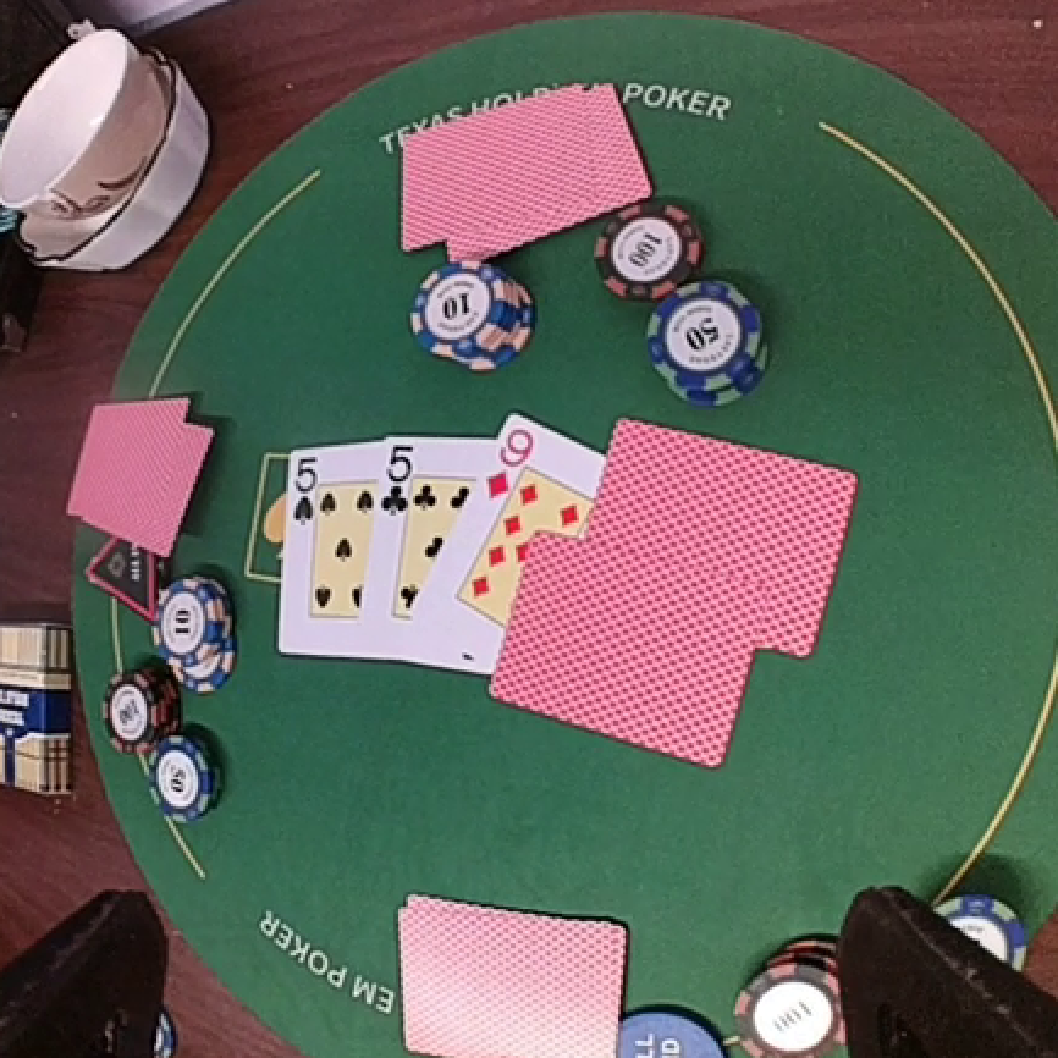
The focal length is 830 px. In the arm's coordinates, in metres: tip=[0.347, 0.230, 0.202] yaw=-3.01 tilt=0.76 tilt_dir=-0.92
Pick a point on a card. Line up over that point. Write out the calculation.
Card: pixel (538, 480)
Going straight down, the gripper lands at: (739, 787)
Gap right in the image ~ -0.067 m
Gap up in the image ~ 0.113 m
Image right, in the arm's axes = (cos(yaw), sin(yaw)) = (cos(-3.01), sin(-3.01)) = (-0.991, -0.131)
Image up, in the arm's axes = (-sin(yaw), cos(yaw)) = (0.131, -0.991)
Move = gap right * image right + gap up * image up = -0.067 * (-0.991, -0.131) + 0.113 * (0.131, -0.991) = (0.081, -0.103) m
New position = tip + move = (0.347, 0.230) + (0.081, -0.103) = (0.428, 0.127) m
Length of the move = sqrt(0.081**2 + (-0.103)**2) = 0.131 m
Lined up before moving (within 0.02 m)? 0.131 >= 0.02, so no
